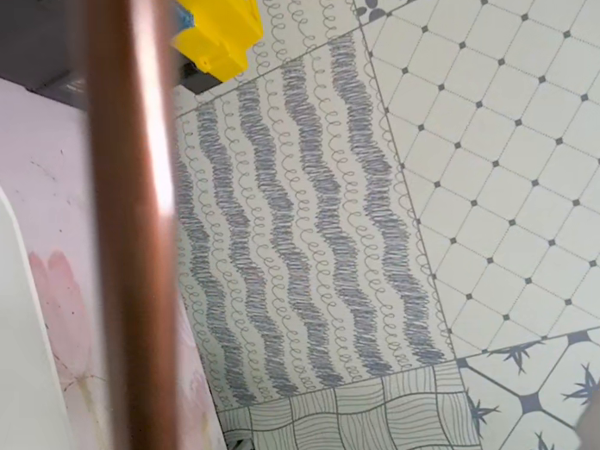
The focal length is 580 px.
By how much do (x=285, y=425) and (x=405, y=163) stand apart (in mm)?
328

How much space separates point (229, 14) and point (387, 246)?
0.322 metres

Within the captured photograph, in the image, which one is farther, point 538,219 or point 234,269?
point 234,269

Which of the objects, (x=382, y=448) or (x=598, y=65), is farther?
(x=382, y=448)

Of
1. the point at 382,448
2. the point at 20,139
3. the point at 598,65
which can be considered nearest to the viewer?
the point at 20,139

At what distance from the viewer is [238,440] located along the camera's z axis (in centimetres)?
74.9

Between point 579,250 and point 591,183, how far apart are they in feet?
0.203

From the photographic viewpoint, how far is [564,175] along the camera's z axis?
665 mm

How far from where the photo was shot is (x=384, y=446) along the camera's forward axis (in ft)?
2.333

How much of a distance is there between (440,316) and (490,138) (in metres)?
0.182

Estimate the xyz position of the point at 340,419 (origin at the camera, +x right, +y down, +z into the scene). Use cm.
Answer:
(4.5, 22.5, 72.0)

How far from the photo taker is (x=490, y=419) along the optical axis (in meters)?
0.686

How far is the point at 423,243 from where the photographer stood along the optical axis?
0.695 metres

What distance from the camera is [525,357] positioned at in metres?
0.677

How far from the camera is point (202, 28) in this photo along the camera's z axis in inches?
18.37

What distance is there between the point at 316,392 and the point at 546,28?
1.404 feet

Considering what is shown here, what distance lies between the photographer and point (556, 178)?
66.8 centimetres

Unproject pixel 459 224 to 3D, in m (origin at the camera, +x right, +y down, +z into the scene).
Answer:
(0.160, 0.005, 0.687)

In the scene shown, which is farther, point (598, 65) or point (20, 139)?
point (598, 65)

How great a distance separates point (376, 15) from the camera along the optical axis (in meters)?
0.701

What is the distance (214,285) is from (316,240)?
0.469ft

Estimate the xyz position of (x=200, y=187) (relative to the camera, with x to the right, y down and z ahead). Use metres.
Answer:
(-0.133, -0.044, 0.748)

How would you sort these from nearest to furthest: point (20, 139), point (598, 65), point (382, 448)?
point (20, 139)
point (598, 65)
point (382, 448)
